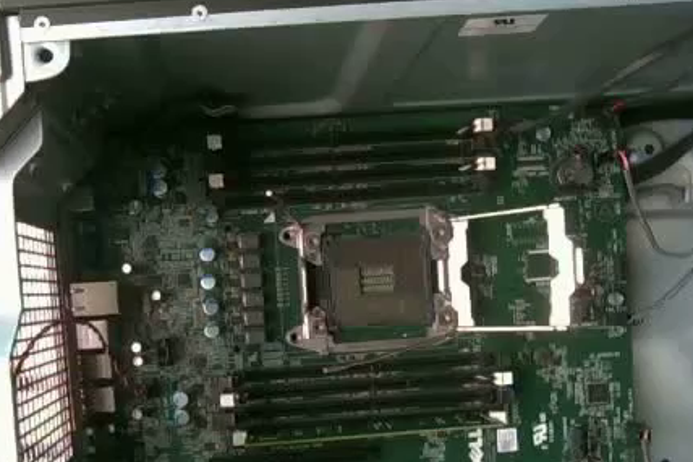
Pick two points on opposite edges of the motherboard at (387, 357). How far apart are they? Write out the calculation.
Physical span ≈ 30.2 cm
Opposite edges: (81, 370), (629, 348)
Span in the image = √((629 - 81)² + (370 - 348)²) = 548 px
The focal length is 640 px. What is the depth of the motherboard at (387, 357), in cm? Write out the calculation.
Distance from the camera = focal length · physical span / span in the image = 640 · 30.2 / 548 = 35.3 cm
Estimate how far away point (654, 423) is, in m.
0.372
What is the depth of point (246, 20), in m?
0.200
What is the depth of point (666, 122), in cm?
36.8
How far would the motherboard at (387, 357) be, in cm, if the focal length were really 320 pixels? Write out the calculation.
Distance from the camera = focal length · physical span / span in the image = 320 · 30.2 / 548 = 17.6 cm
